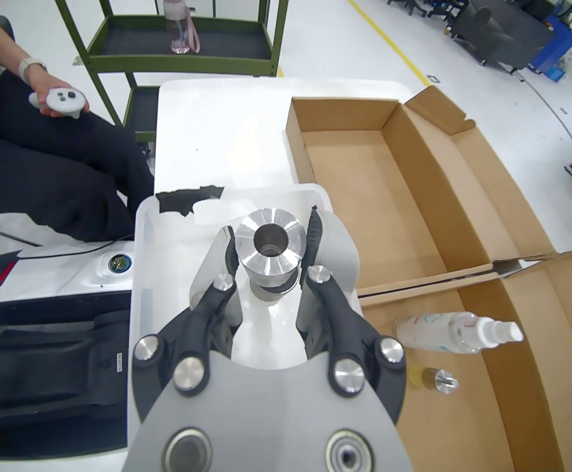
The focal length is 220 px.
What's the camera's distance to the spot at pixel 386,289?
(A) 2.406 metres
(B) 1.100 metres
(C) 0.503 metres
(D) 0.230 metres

(D) 0.230 metres

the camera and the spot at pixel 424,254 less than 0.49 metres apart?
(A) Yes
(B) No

(A) Yes

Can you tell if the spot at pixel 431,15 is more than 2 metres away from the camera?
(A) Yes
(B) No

(A) Yes

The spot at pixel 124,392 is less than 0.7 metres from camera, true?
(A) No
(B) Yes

(B) Yes

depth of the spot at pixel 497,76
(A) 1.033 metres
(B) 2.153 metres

(B) 2.153 metres

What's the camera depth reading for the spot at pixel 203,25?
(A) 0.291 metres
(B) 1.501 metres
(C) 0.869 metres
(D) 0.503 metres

(C) 0.869 metres

